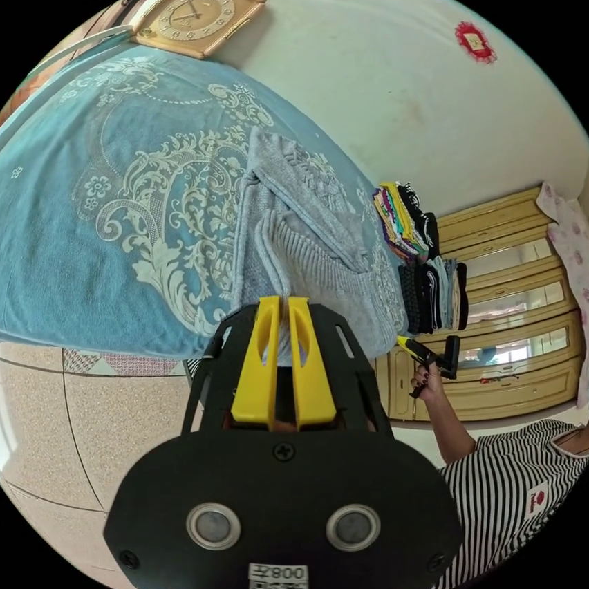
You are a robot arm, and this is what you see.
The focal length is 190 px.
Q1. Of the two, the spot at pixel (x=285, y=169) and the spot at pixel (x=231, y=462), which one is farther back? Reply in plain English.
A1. Between the spot at pixel (x=285, y=169) and the spot at pixel (x=231, y=462), the more distant from the lens is the spot at pixel (x=285, y=169).

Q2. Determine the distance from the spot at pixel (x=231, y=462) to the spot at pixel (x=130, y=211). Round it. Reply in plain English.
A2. Taking depth into account, the spot at pixel (x=231, y=462) and the spot at pixel (x=130, y=211) are 26 centimetres apart.

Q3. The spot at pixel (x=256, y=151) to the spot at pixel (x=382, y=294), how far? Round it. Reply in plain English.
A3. distance from the spot at pixel (x=256, y=151) to the spot at pixel (x=382, y=294) is roughly 59 centimetres

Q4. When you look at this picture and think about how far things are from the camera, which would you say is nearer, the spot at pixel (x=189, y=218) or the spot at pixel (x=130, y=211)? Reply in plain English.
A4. Between the spot at pixel (x=130, y=211) and the spot at pixel (x=189, y=218), the nearer to the camera turns out to be the spot at pixel (x=130, y=211).

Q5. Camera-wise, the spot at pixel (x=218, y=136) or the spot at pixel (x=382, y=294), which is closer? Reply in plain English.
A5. Of the spot at pixel (x=218, y=136) and the spot at pixel (x=382, y=294), nearest the camera position is the spot at pixel (x=218, y=136).

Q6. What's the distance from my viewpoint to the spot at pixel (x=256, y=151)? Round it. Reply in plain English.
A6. In camera coordinates, the spot at pixel (x=256, y=151) has a depth of 32 centimetres.

